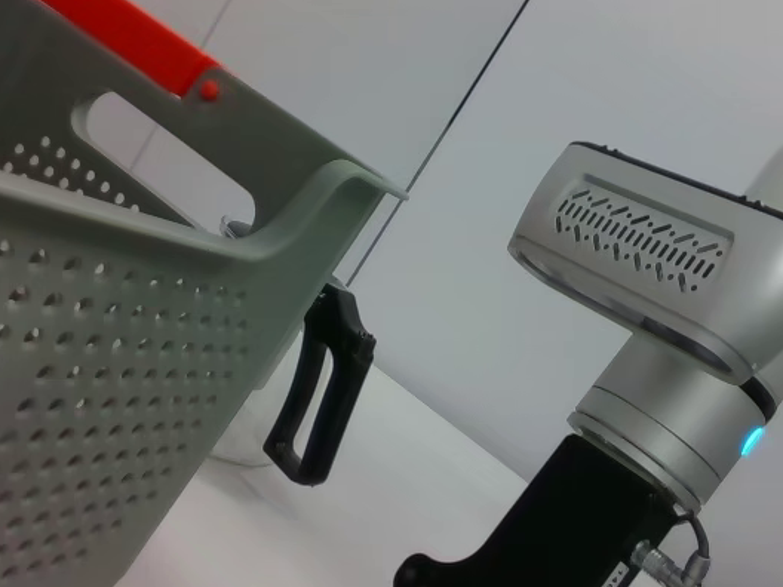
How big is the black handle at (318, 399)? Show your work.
Physical size: about 10.9 cm
Edges: (292, 481), (352, 295)
Apparent size = sqrt((352 - 292)^2 + (481 - 295)^2) = 195 px
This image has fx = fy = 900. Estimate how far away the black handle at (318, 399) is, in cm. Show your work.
Depth = focal length * physical size / apparent size = 900 * 10.9 / 195 = 50.3 cm
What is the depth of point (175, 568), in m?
0.395
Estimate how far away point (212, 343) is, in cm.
28.5
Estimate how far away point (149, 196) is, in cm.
39.7
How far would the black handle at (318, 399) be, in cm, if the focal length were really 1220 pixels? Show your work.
Depth = focal length * physical size / apparent size = 1220 * 10.9 / 195 = 68.2 cm
